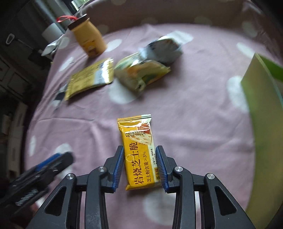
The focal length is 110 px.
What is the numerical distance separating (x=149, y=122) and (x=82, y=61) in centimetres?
28.7

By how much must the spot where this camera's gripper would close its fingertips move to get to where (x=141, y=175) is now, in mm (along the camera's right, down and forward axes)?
(0, 21, -24)

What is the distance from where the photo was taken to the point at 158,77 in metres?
0.160

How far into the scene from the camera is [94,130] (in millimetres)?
162

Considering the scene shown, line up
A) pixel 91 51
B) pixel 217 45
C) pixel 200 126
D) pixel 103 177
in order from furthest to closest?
pixel 91 51, pixel 217 45, pixel 200 126, pixel 103 177

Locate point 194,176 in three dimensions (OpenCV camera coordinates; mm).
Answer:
(43, 45, 71)

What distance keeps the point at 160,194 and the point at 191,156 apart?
57 millimetres

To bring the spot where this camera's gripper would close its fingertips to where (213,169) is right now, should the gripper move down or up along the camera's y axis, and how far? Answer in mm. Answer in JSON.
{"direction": "down", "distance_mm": 21}

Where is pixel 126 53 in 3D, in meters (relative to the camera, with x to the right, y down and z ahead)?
(-0.032, -0.152, 0.212)

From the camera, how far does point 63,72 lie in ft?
0.907

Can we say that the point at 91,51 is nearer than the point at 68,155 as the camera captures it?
No

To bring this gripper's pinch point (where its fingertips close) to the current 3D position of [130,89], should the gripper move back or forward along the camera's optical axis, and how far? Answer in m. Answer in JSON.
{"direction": "forward", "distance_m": 0.042}

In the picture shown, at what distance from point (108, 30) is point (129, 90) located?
1.163 feet

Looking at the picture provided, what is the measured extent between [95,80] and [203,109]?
197 mm

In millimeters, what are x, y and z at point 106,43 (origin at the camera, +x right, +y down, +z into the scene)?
(-110, -250, 273)

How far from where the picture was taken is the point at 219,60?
0.477 ft

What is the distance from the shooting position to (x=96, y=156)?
14.5 centimetres

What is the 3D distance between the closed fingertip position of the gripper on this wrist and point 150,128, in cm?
2.9

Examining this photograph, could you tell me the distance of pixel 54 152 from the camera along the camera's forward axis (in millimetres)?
169

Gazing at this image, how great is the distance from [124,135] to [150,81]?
9.4cm

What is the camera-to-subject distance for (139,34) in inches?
9.18

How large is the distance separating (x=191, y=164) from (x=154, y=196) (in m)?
0.056

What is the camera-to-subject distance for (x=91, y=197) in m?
0.049

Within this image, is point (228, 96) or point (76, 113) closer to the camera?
point (228, 96)

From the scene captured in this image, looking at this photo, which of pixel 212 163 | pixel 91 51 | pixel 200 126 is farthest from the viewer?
pixel 91 51

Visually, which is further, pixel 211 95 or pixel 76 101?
pixel 76 101

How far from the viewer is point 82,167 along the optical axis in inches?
5.64
